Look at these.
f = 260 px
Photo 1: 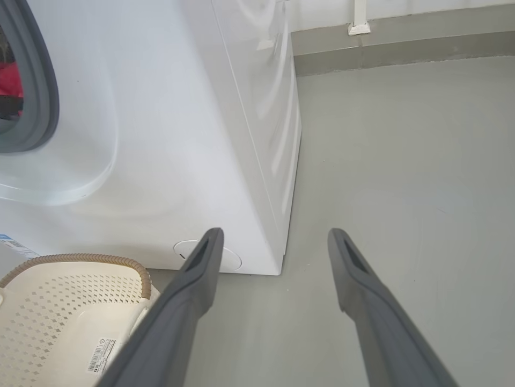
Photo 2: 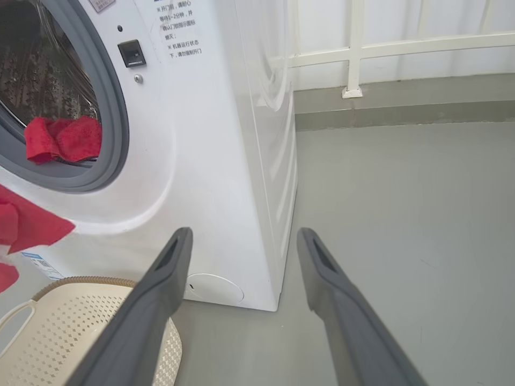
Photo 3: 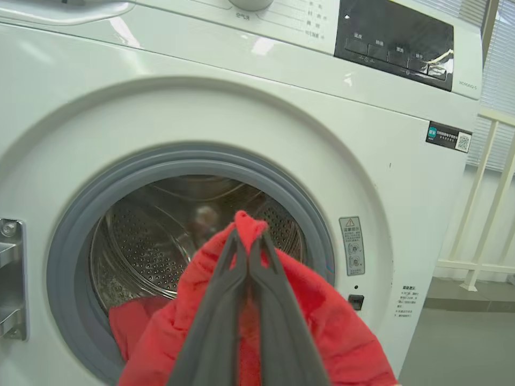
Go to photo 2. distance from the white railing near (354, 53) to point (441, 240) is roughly 65.4 cm
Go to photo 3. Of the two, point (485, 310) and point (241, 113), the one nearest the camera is point (241, 113).
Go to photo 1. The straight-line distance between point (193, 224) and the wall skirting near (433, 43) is 86.8 cm.
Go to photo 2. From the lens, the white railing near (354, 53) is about 88.7 cm away.
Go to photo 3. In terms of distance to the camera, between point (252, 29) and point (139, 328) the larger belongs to point (139, 328).
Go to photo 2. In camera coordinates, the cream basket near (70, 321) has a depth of 46.6 cm.
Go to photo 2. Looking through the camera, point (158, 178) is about 31.7 cm away.
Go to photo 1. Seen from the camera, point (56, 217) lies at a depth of 38.6 cm.
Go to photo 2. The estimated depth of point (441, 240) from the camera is 54.9 cm.
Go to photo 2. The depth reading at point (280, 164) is 44.9 cm.
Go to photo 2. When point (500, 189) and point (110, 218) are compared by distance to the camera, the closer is point (110, 218).
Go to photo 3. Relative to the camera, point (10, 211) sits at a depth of 21.9 cm.
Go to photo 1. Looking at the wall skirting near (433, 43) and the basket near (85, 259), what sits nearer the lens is the basket.
